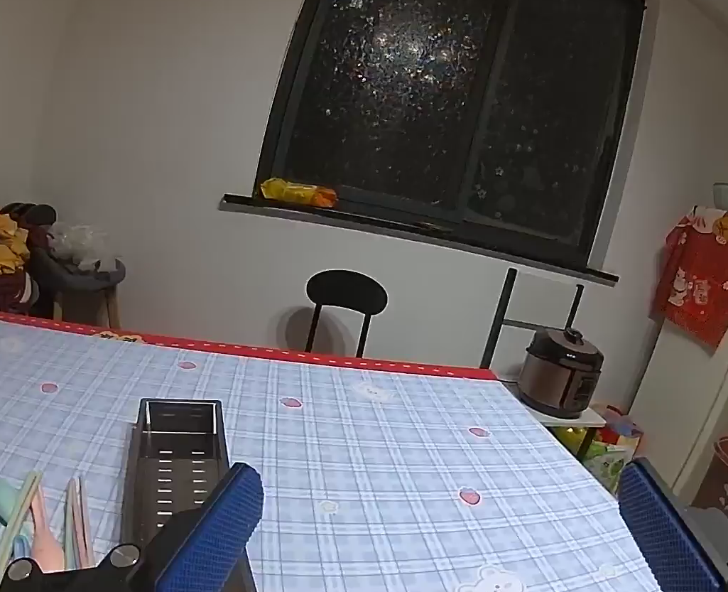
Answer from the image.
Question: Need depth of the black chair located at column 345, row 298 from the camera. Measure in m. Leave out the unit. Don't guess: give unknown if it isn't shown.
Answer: 1.32

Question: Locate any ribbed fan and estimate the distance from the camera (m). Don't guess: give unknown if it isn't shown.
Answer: unknown

